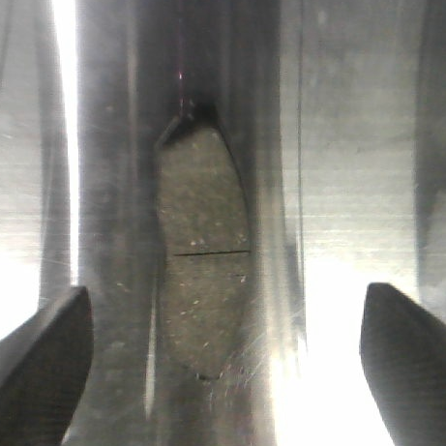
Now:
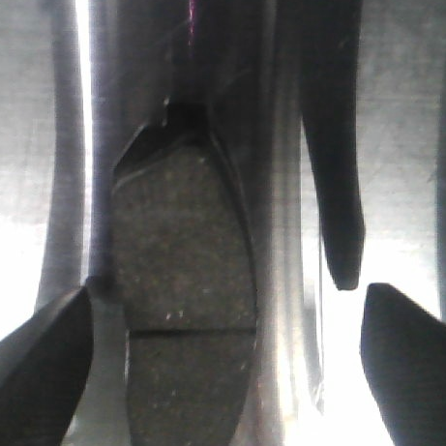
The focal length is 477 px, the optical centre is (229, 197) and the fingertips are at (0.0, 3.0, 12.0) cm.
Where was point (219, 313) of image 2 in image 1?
[226, 240]
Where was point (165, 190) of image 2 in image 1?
[192, 155]
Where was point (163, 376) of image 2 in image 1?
[188, 289]
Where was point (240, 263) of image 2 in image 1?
[239, 204]
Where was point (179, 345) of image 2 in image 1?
[200, 265]
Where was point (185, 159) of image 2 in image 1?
[204, 134]
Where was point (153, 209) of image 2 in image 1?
[185, 168]
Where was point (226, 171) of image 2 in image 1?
[229, 146]
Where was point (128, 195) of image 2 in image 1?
[169, 159]
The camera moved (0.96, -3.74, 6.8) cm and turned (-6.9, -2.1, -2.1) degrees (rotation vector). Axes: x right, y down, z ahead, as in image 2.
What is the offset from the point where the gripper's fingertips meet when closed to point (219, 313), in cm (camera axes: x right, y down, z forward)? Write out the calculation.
Same point in image 1: (226, 240)
Lens distortion: small
Corrected for the turn = (226, 240) rotated by (6.9, 2.1, 2.1) degrees = (243, 183)
Shift in y = 183 - 313 = -130 px
Pixels from centre = 183 - 197 = -14 px
Depth = (focal length * move down - pixels from centre * move ahead) / shift = (477 * (-3.74) - (-14) * 6.8) / (-130) = (-1783.98 - (-95.2)) / (-130) = -1688.78 / (-130) = 13.0 cm
Right of the camera = (x - centre x) * depth / focal length = (219 - 229) * 13.0 / 477 = -0.3 cm
Down from the camera = (y - centre y) * depth / focal length = (313 - 197) * 13.0 / 477 = 3.2 cm
Offset = (right, down, depth) - fingertips = (-0.3, 3.2, 13.0) - (0.0, 3.0, 12.0) = (-0.3, 0.2, 1.0) cm
Would closing now pinch that exact spot? maybe
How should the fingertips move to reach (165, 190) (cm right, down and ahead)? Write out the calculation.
Same point in image 1: (192, 155)
Lens distortion: small
Corrected for the turn = (192, 155) rotated by (6.9, 2.1, 2.1) degrees = (212, 95)
Shift in y = 95 - 190 = -95 px
Pixels from centre = 95 - 197 = -102 px
Depth = (focal length * move down - pixels from centre * move ahead) / shift = (477 * (-3.74) - (-102) * 6.8) / (-95) = (-1783.98 - (-693.6)) / (-95) = -1090.38 / (-95) = 11.5 cm
Right of the camera = (x - centre x) * depth / focal length = (165 - 229) * 11.5 / 477 = -1.5 cm
Down from the camera = (y - centre y) * depth / focal length = (190 - 197) * 11.5 / 477 = -0.2 cm
Offset = (right, down, depth) - fingertips = (-1.5, -0.2, 11.5) - (0.0, 3.0, 12.0) = (-1.5, -3.2, -0.5) cm
Would closing now pinch that exact spot? no
